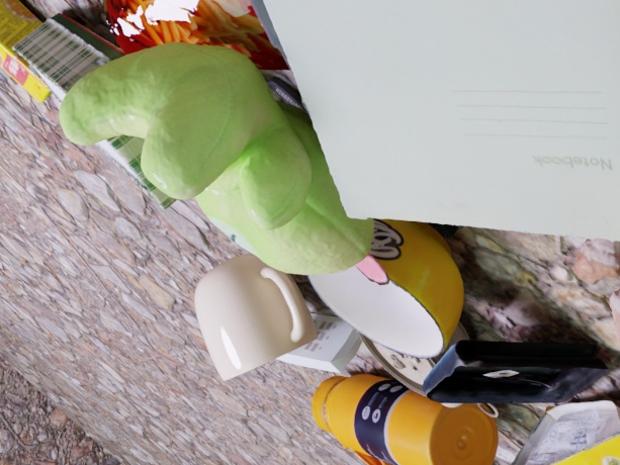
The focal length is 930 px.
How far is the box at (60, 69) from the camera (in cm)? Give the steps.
Endpoints: (33, 30), (174, 201)
True size ≈ 16.5 cm
Size in the image = √((174 − 33)² + (201 − 30)²) = 222 px
Distance = focal length × true size ÷ size in the image = 930 × 16.5 ÷ 222 = 69.1 cm
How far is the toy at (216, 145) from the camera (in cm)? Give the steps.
Endpoints: (83, 76), (368, 255)
True size ≈ 20.3 cm
Size in the image = √((368 − 83)² + (255 − 76)²) = 337 px
Distance = focal length × true size ÷ size in the image = 930 × 20.3 ÷ 337 = 56.0 cm
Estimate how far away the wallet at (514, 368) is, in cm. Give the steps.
Endpoints: (429, 371), (608, 371)
True size ≈ 13.0 cm
Size in the image = 608 − 429 = 179 px
Distance = focal length × true size ÷ size in the image = 930 × 13.0 ÷ 179 = 67.5 cm
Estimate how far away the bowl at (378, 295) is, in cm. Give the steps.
Endpoints: (373, 221), (459, 323)
True size ≈ 9.8 cm
Size in the image = √((459 − 373)² + (323 − 221)²) = 133 px
Distance = focal length × true size ÷ size in the image = 930 × 9.8 ÷ 133 = 68.5 cm
